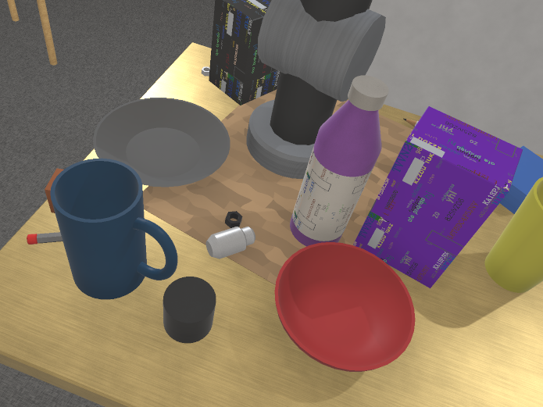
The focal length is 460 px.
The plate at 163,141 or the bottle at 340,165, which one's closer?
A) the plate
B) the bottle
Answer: B)
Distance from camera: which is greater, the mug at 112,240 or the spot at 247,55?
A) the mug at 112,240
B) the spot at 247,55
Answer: B)
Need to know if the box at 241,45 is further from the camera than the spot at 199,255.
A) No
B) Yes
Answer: B)
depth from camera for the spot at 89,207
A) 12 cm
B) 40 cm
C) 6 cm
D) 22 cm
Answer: B)
